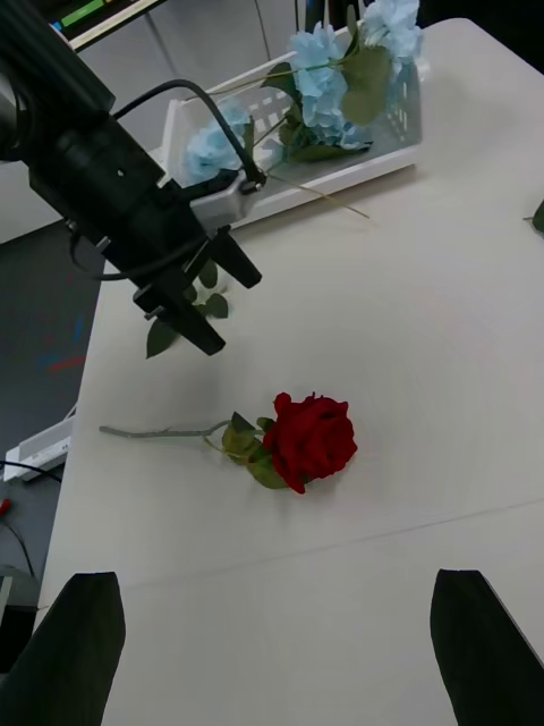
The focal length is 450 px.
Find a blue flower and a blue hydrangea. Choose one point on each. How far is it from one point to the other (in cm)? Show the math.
Blue flower: pixel (396, 26), depth ~ 52.1 cm
Blue hydrangea: pixel (322, 94), depth ~ 59.4 cm
Gap in the image plane ~ 8.6 cm
Depth gap = 59.4 - 52.1 = 7.3 cm
Distance = sqrt(gap in the image plane**2 + depth gap**2) = sqrt(8.6**2 + 7.3**2) = 11.3 cm
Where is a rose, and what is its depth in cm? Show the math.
Position in the image: (322, 437)
Edges: (297, 491), (323, 397)
Size in pixels = sqrt((323 - 297)**2 + (491 - 397)**2) = 98 px
Actual size ~ 8.6 cm
Depth = focal length * actual size / size in pixels = 450 * 8.6 / 98 = 39.5 cm
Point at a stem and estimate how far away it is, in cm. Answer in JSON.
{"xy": [221, 424], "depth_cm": 47.3}
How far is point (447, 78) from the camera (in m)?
0.72
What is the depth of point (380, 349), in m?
0.46
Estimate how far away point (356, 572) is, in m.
0.35
